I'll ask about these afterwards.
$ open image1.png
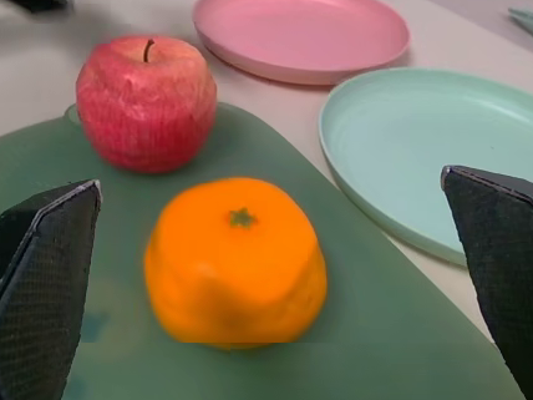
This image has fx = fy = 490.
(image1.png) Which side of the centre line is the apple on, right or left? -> Left.
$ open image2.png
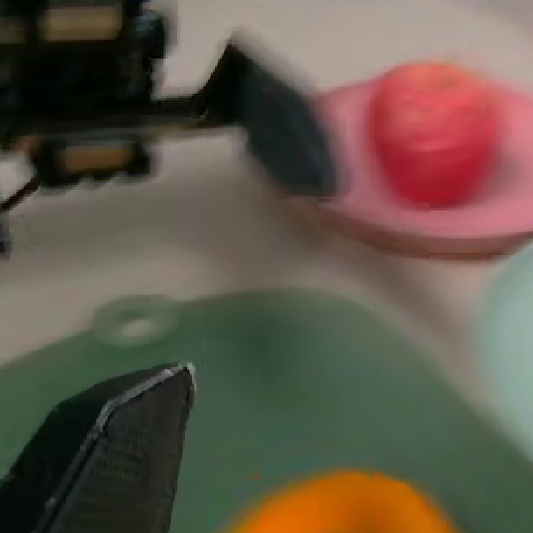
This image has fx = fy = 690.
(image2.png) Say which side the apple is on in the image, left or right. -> Right.
